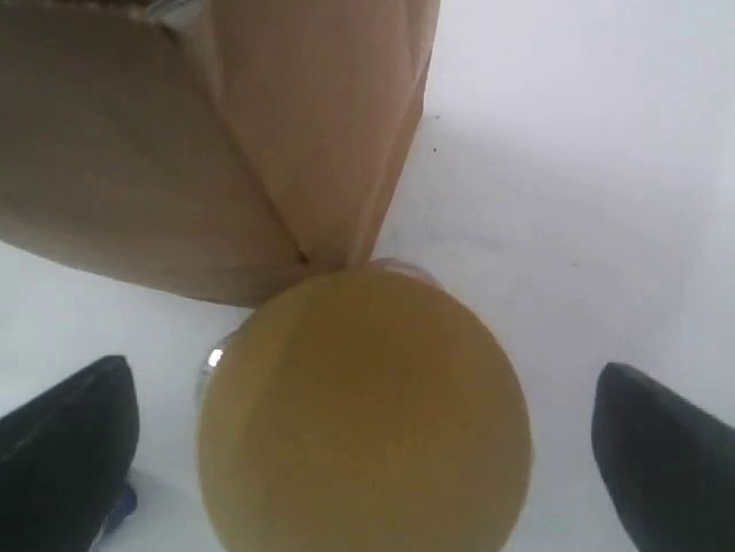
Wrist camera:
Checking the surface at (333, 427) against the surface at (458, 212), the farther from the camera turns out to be the surface at (458, 212).
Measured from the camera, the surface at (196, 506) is 300 mm away.
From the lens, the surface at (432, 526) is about 150 mm away.
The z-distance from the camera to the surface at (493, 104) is 367 mm.
